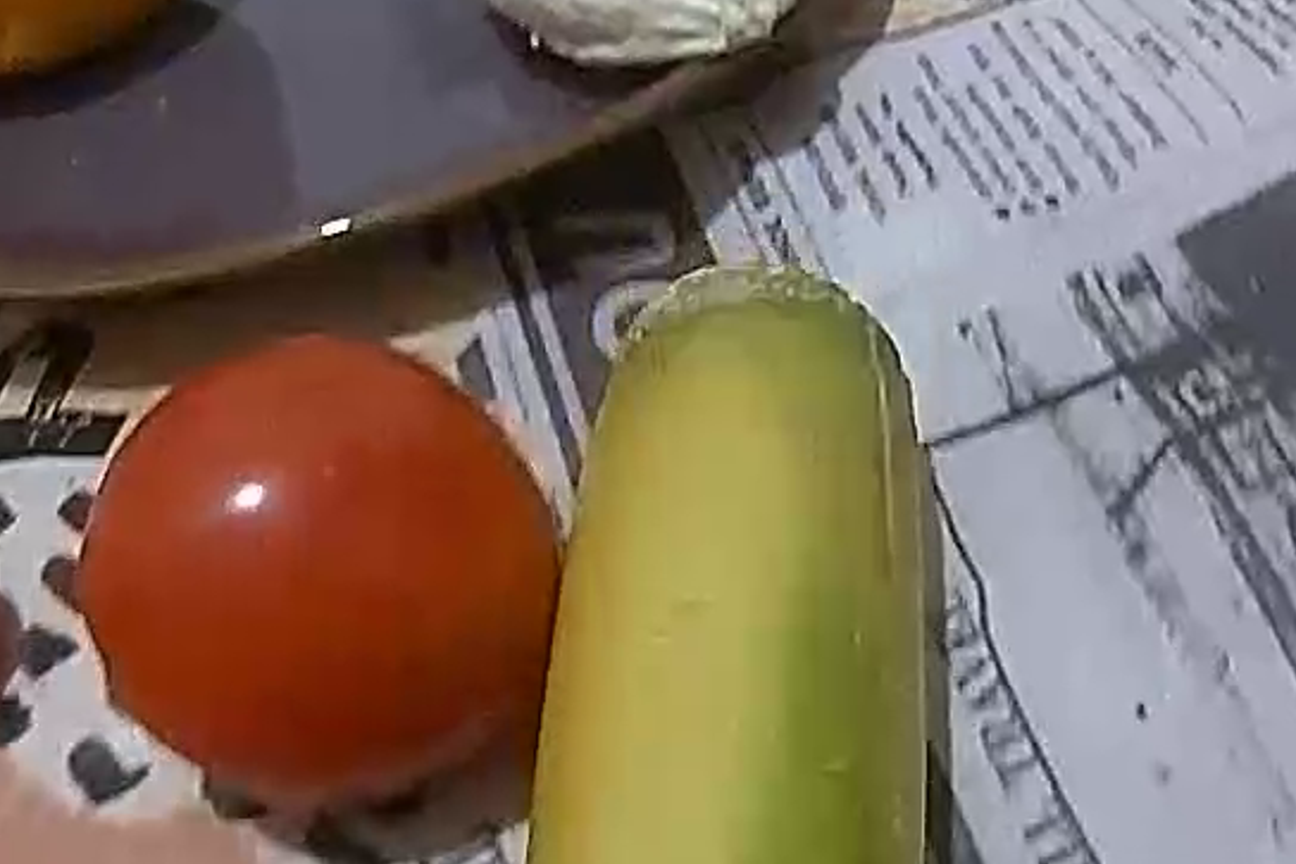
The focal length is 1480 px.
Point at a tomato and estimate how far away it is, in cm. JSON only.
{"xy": [318, 570], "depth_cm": 13.1}
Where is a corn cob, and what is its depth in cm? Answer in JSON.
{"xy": [734, 831], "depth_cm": 11.3}
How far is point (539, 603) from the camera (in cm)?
14.4
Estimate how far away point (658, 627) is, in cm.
12.5
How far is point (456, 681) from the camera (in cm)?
13.9
